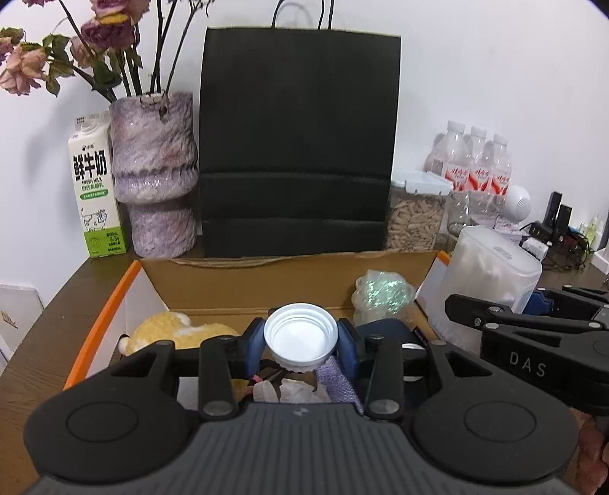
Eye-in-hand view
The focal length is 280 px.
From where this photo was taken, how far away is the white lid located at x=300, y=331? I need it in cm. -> ~14.5 centimetres
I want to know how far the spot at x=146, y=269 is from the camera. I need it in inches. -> ~10.2 inches
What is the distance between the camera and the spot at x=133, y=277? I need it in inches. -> ~9.1 inches
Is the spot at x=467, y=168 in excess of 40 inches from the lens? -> Nope
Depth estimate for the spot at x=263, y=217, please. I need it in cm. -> ~37.8 centimetres
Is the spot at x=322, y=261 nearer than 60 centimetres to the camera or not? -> Yep
